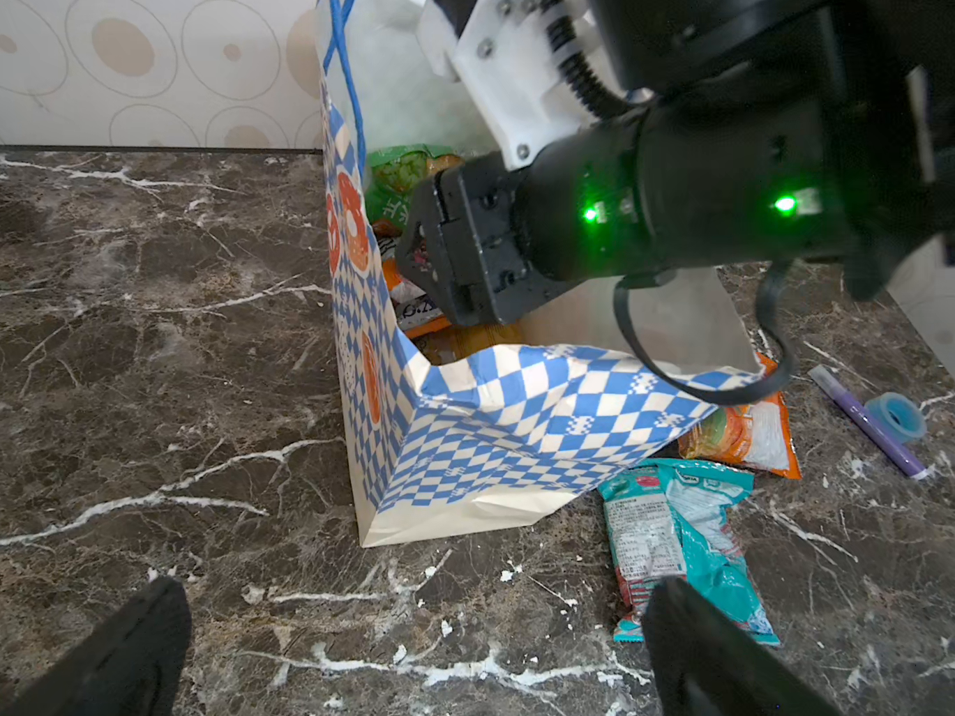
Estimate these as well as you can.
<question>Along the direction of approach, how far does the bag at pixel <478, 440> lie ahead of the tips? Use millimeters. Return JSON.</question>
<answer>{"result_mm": 104}</answer>
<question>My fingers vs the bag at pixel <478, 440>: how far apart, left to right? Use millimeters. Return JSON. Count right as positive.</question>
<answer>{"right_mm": 28}</answer>
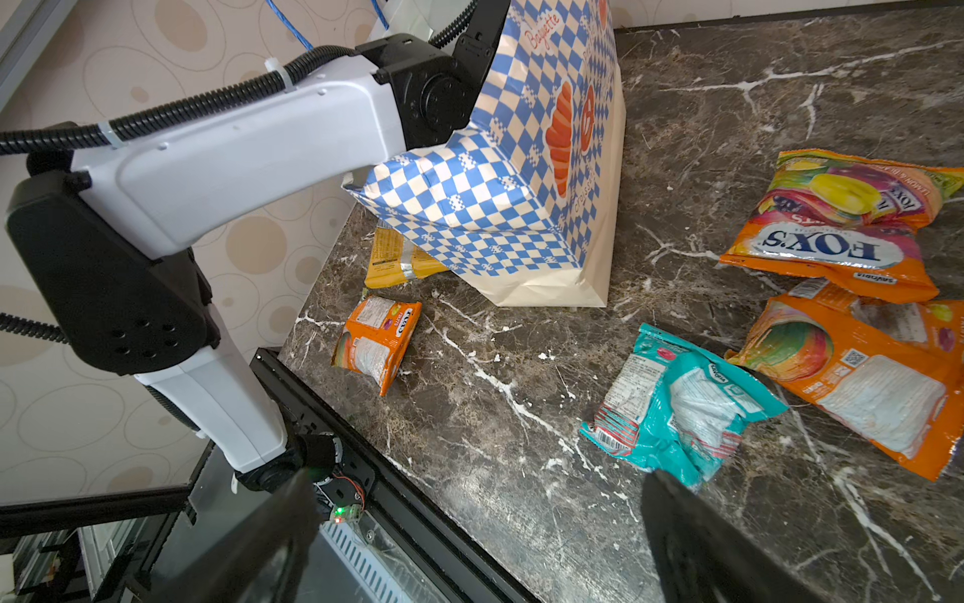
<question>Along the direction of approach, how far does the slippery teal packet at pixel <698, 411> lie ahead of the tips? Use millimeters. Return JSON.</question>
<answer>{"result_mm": 174}</answer>
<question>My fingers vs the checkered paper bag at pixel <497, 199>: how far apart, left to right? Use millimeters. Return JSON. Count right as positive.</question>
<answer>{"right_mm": 10}</answer>
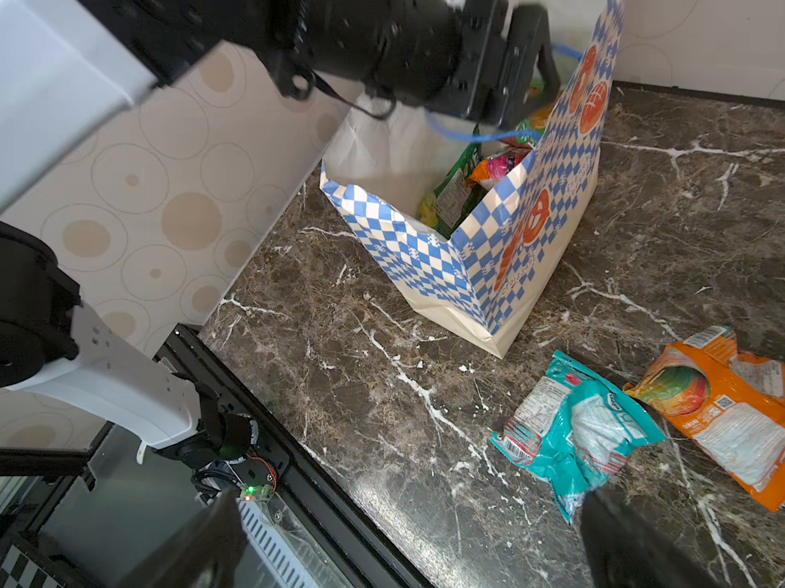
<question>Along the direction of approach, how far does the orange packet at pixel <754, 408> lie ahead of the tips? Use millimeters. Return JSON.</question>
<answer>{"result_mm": 185}</answer>
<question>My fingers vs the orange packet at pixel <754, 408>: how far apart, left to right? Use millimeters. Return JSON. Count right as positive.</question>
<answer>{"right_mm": 305}</answer>
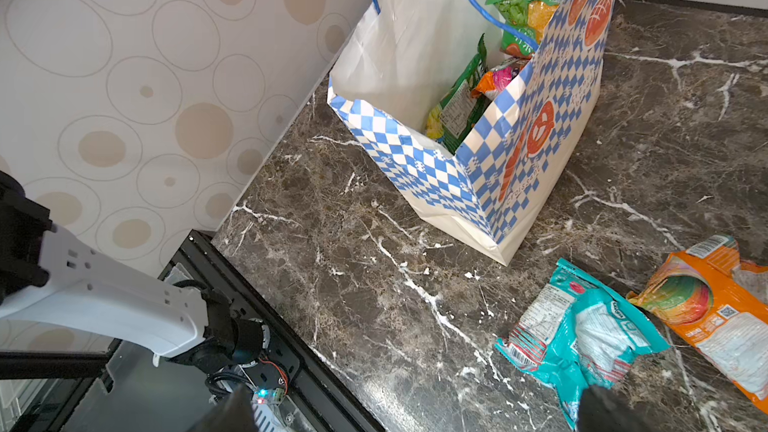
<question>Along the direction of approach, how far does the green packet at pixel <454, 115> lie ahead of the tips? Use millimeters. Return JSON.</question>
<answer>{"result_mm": 403}</answer>
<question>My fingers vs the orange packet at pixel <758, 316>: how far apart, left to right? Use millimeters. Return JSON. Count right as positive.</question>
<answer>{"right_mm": 309}</answer>
